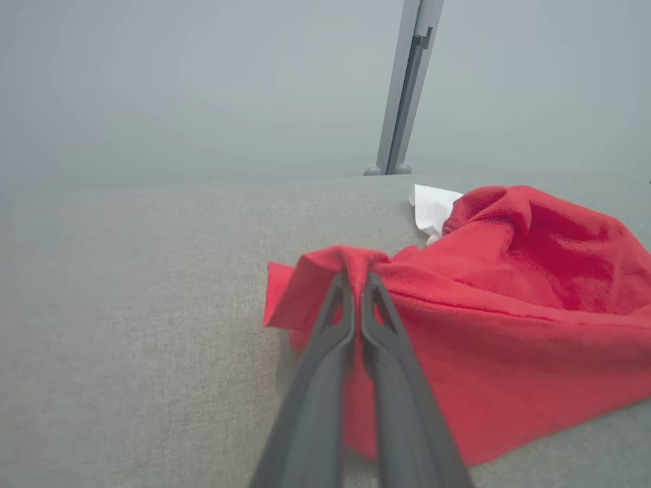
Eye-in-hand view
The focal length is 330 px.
**I want the depth gap: how far behind the spot at (132, 65) is the spot at (445, 128), in cm?**
19.5

**Estimate how far from the lens the spot at (629, 66) is. [cm]**
69.9

**Which of the spot at (112, 310) and the spot at (456, 272) is the camera farther from?**
spot at (112, 310)

**Which is closer to the camera if you compare the spot at (112, 438) and the spot at (447, 186)?**
spot at (112, 438)

**I need the actual distance from the spot at (456, 272) to the spot at (629, 66), not the on-screen one. [cm]**
93.0

